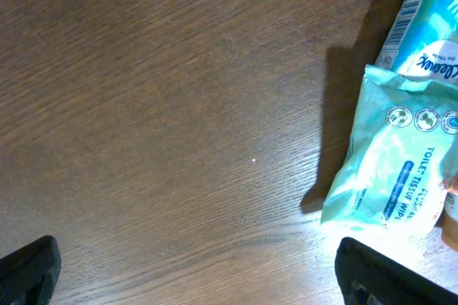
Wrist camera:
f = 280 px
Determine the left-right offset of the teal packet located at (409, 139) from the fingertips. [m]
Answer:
0.133 metres right.
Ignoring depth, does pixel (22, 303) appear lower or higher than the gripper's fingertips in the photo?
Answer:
Pixel (22, 303) is lower in the photo.
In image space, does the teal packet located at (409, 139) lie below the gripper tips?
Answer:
No.
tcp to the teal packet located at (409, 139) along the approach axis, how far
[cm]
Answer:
Still 8.6 centimetres.
